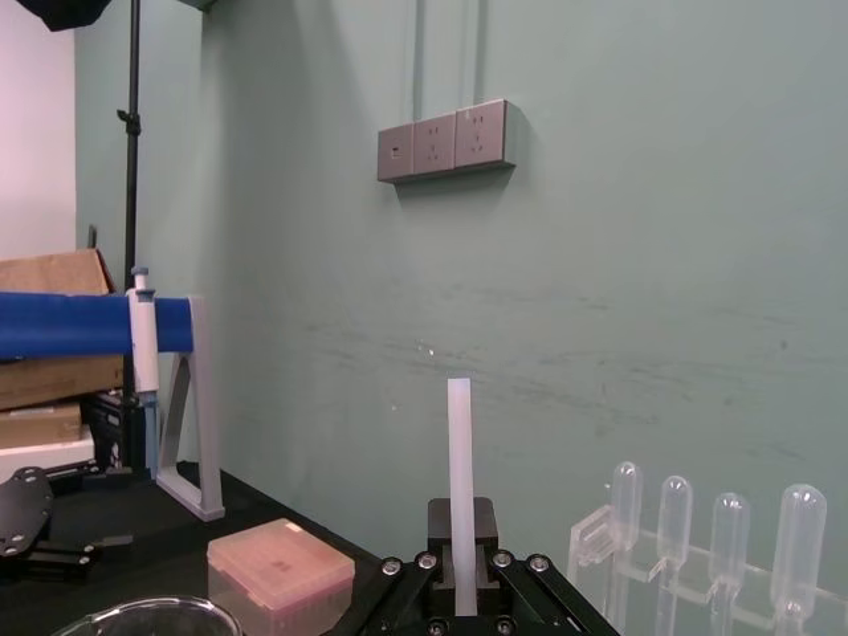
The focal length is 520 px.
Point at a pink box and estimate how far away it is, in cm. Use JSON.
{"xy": [286, 586], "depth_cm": 42.3}
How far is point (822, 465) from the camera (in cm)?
52.3
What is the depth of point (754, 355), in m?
0.563
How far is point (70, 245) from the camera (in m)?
2.332
